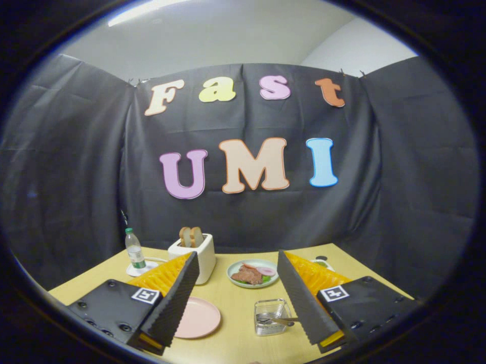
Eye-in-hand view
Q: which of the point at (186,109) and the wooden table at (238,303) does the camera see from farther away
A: The point at (186,109).
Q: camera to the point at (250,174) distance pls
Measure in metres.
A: 0.876 metres.
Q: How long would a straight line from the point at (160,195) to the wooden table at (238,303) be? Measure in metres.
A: 0.792 metres.
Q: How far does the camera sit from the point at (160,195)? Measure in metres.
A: 0.908 metres.
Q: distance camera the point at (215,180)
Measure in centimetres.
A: 88.8 centimetres.
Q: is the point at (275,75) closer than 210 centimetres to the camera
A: Yes.
